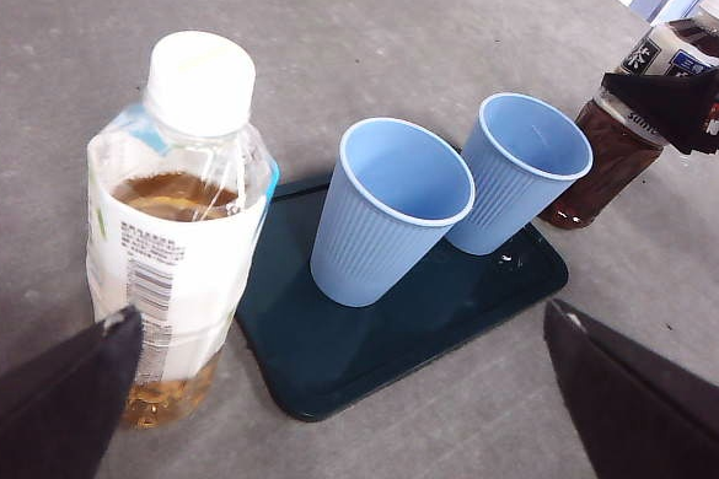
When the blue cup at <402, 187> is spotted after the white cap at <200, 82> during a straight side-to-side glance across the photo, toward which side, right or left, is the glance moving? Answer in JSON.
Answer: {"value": "right"}
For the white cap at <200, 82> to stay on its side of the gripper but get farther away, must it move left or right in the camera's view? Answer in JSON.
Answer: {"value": "left"}
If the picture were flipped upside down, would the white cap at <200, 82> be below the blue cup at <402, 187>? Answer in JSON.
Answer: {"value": "yes"}
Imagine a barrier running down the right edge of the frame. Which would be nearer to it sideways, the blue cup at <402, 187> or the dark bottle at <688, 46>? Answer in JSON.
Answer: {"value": "the dark bottle"}
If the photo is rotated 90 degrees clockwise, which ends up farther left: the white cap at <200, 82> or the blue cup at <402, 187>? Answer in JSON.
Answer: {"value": "the blue cup"}
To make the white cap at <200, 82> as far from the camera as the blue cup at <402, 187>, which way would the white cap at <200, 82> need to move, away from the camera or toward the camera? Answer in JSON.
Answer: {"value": "away from the camera"}
